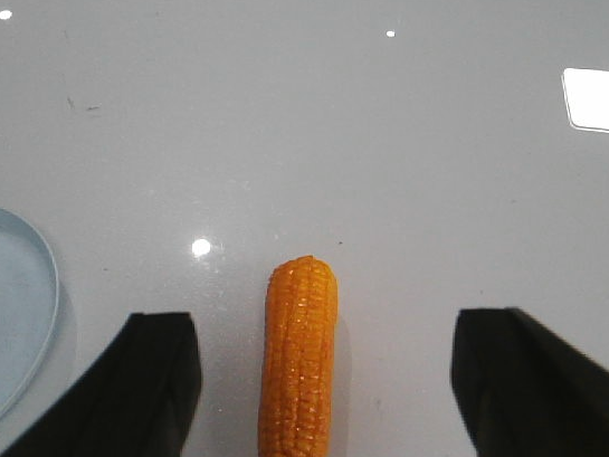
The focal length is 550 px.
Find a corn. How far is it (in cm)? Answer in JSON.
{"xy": [295, 409], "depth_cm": 29.0}
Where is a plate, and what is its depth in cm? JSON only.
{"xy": [7, 262], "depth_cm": 38.0}
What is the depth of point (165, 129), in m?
0.455
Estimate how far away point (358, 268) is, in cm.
38.2
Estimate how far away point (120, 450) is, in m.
0.076
